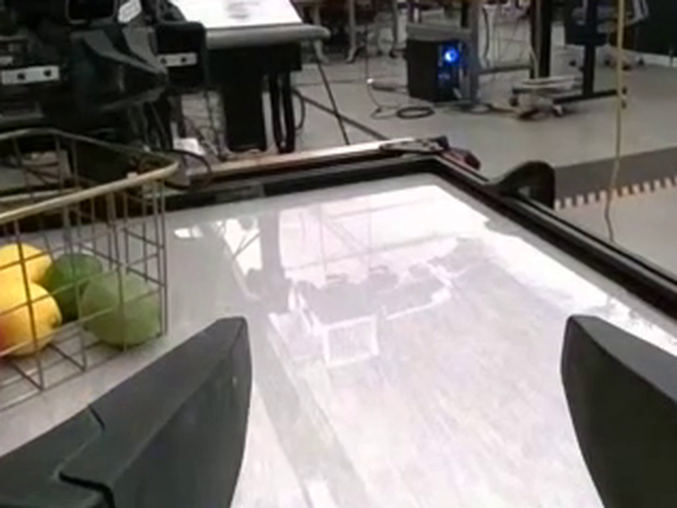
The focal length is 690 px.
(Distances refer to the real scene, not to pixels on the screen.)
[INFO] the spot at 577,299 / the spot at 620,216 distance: 2.39 m.
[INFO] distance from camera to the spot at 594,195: 2.88 m.
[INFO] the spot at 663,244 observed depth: 2.44 m.
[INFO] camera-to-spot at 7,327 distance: 0.44 m.
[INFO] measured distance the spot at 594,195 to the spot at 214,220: 2.49 m.
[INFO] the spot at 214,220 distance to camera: 0.71 m.
